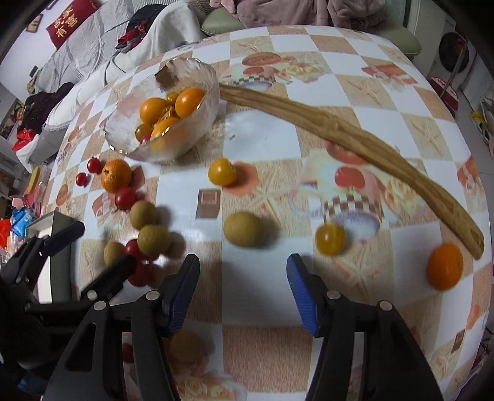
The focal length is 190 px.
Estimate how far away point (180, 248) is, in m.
0.146
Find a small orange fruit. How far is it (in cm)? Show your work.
Position in the image: (222, 173)
Edge pixels: (212, 162), (230, 184)
Span in the image = sqrt((230 - 212)^2 + (184 - 162)^2) = 28 px
Physical span: about 2.2 cm
Distance = focal length * physical span / span in the image = 190 * 2.2 / 28 = 14.9 cm
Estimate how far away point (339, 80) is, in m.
0.163
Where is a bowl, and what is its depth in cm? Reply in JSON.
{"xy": [179, 74], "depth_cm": 17.2}
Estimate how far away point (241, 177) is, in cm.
15.2
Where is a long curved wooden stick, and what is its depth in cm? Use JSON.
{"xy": [326, 126], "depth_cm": 13.9}
